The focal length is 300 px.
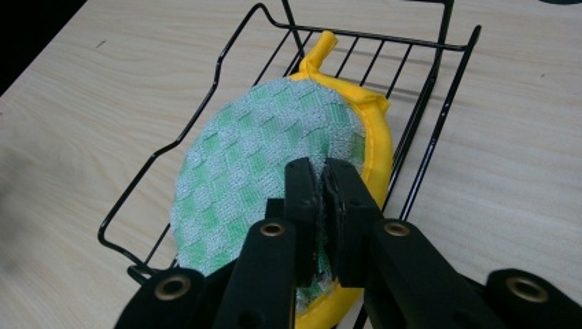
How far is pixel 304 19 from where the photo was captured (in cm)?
27.7

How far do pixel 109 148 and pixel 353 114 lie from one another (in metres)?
0.25

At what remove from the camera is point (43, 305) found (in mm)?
229

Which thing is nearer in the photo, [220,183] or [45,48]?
[220,183]

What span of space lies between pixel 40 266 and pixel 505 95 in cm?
37.2

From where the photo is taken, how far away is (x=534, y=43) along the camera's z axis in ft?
0.65

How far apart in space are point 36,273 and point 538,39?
41.5 centimetres

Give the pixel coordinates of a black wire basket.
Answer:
(170,145)

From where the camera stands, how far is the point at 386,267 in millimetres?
62

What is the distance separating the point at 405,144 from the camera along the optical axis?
0.19 m

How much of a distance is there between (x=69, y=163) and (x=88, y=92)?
0.09 m

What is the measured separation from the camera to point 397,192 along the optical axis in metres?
0.18

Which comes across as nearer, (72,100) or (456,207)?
(456,207)

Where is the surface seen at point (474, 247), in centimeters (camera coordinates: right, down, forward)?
(9.8, 4.4, 15.8)

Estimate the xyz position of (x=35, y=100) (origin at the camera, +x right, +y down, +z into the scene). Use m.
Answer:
(-0.315, -0.078, 0.365)

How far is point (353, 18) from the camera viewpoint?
25.8cm

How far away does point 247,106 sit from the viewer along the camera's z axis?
0.16 meters

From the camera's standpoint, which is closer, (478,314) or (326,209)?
(478,314)
